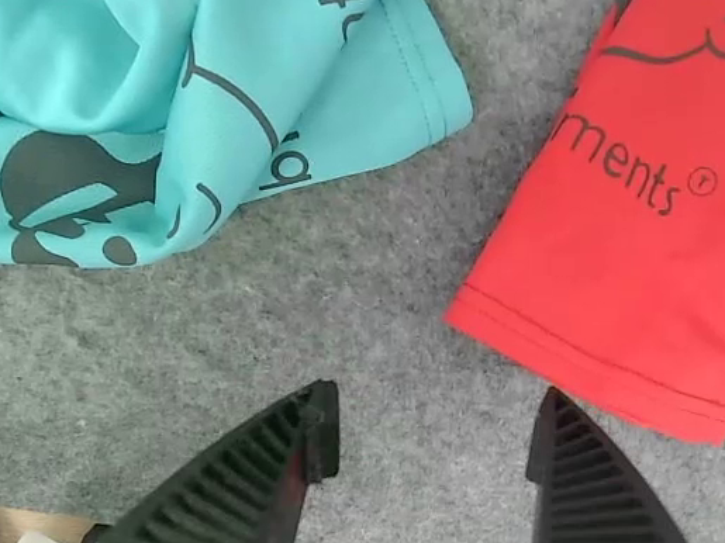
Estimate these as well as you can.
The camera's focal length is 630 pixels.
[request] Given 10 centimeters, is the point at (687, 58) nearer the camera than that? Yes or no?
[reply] no
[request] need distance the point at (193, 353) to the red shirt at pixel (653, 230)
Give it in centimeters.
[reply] 18.6 centimeters
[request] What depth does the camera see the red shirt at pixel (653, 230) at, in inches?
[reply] 9.5 inches
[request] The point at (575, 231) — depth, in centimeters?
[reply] 23.4 centimeters
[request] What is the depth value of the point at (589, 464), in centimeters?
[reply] 10.3 centimeters
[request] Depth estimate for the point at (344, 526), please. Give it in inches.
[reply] 11.0 inches
